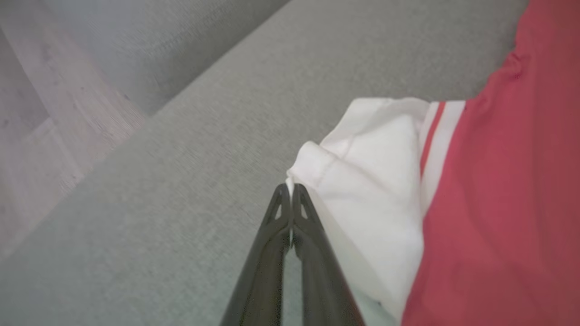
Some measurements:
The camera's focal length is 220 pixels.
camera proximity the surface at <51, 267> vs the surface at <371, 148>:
the surface at <371, 148>
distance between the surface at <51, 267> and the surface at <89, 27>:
362 mm
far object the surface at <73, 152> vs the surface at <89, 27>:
the surface at <73, 152>
